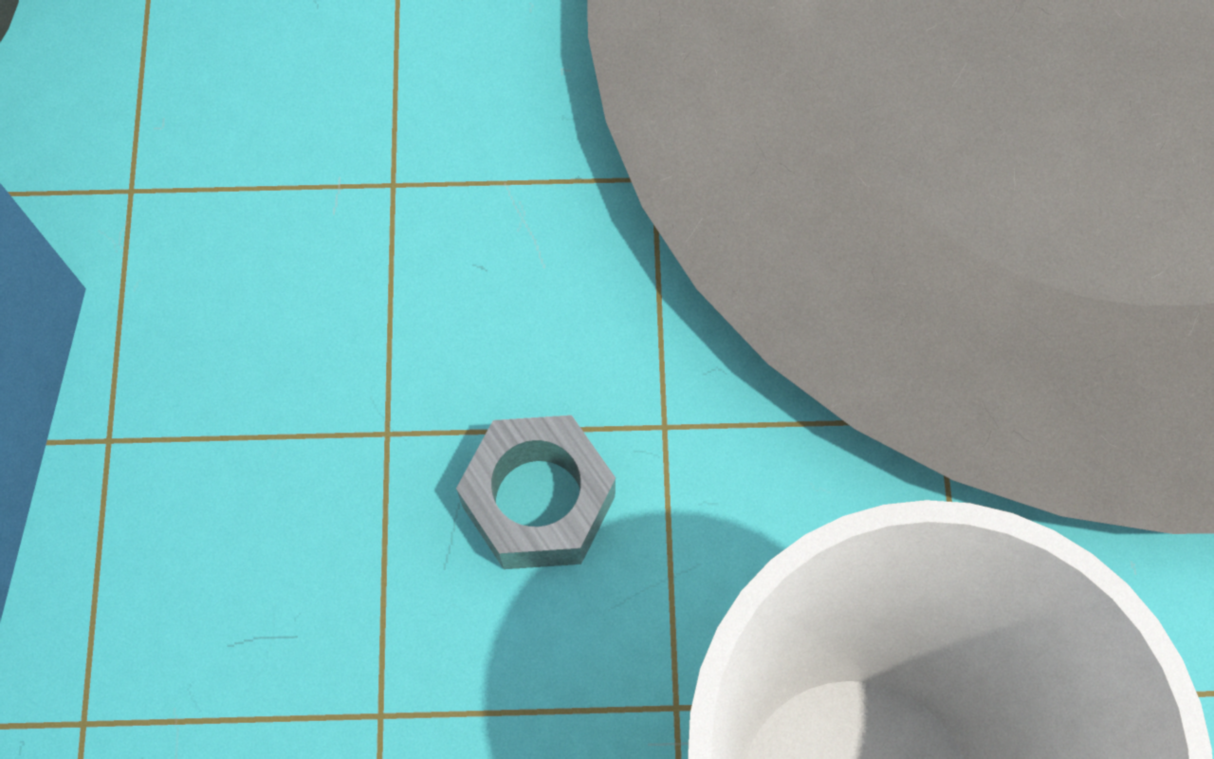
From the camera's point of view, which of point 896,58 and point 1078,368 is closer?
point 1078,368

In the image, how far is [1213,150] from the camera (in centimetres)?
31.4

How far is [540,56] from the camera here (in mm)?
326

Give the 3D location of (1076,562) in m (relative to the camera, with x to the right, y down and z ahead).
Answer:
(0.064, 0.025, 0.207)

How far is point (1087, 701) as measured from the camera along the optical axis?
0.734 feet

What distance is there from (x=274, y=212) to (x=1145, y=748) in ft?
0.647

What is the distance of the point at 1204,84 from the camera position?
320 mm

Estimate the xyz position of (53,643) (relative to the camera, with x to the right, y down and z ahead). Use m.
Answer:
(-0.104, 0.050, 0.283)

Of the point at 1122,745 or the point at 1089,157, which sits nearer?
the point at 1122,745

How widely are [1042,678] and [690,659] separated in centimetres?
7.1

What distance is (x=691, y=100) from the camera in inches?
12.15

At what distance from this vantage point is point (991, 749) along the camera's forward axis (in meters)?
0.260

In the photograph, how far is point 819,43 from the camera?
0.323 metres

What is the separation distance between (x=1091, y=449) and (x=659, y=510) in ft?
0.269

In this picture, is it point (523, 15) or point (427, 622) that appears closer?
point (427, 622)

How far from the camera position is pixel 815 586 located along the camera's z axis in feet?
0.723

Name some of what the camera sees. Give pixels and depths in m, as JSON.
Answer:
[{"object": "nut", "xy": [518, 451], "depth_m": 0.286}]

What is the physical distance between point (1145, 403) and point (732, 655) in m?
0.124
